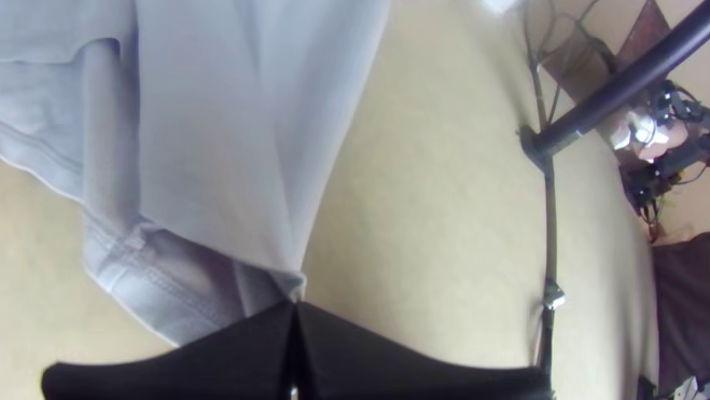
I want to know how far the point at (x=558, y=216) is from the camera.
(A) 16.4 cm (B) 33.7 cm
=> B
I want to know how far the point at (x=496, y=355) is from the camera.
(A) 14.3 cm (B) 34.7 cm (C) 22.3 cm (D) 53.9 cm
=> C
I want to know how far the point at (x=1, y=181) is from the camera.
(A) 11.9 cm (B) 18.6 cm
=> A
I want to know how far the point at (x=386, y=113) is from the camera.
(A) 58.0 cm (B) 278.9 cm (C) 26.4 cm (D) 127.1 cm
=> C
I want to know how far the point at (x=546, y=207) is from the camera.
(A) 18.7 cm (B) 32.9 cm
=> B
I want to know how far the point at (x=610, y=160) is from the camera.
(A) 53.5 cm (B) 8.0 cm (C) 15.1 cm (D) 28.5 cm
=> A
